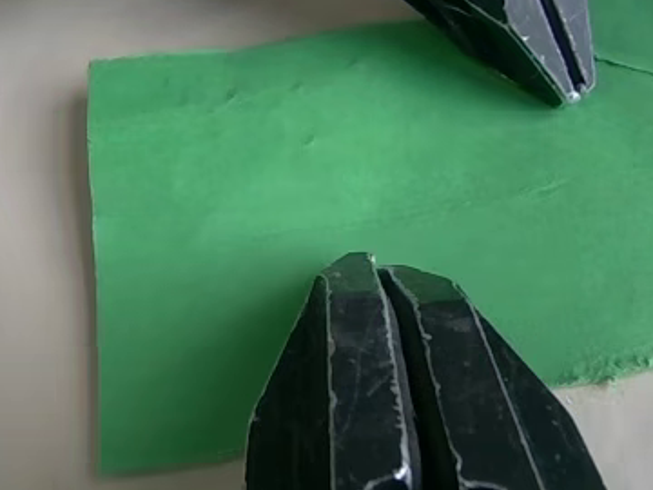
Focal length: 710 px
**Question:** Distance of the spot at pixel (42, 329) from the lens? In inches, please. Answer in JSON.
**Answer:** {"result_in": 4}

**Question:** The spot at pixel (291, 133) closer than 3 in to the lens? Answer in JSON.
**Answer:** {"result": false}

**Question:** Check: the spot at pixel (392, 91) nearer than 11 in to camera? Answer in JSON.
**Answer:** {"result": true}

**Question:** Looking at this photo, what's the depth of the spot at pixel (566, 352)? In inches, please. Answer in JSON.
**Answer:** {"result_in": 4}

